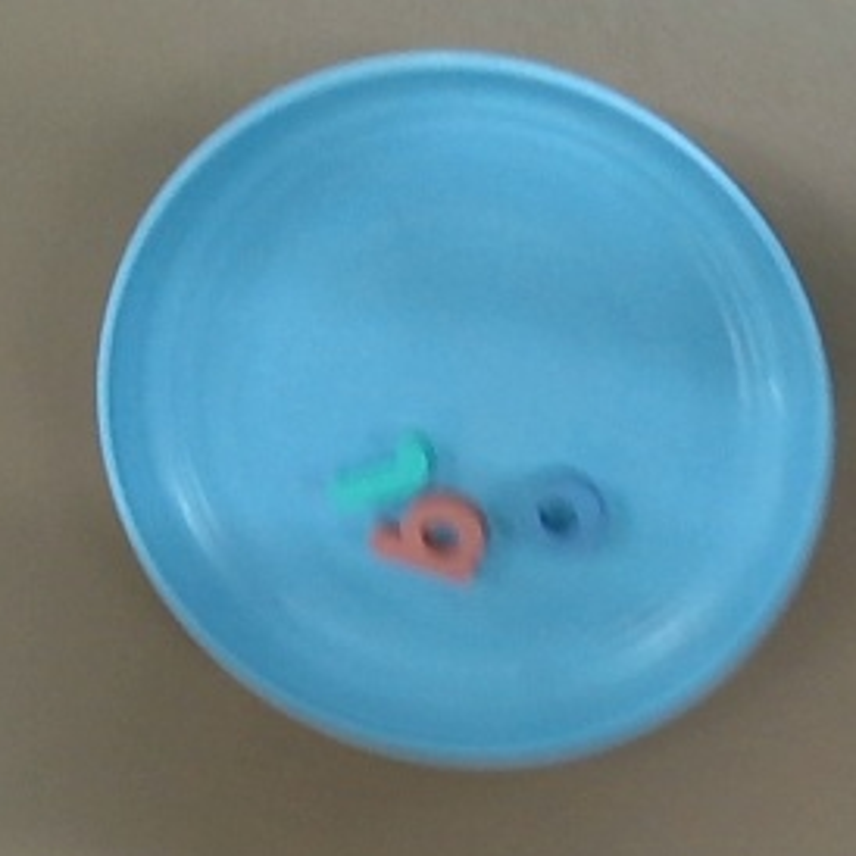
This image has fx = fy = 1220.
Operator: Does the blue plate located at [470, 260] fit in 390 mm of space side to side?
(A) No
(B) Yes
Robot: B
